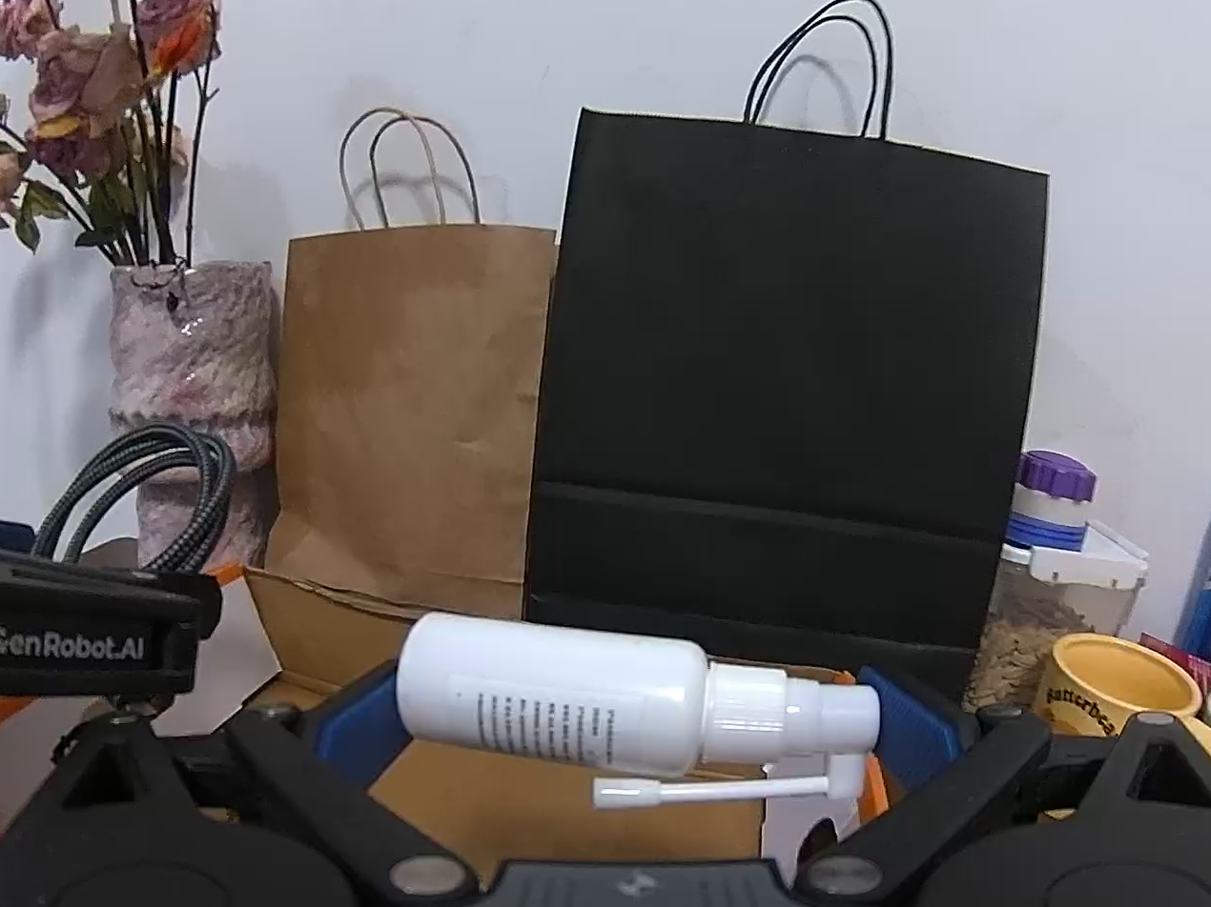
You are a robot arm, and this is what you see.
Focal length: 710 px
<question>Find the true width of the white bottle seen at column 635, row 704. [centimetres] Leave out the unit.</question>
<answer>2.5</answer>
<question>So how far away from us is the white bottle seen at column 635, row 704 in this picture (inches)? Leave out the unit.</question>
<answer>4.8</answer>
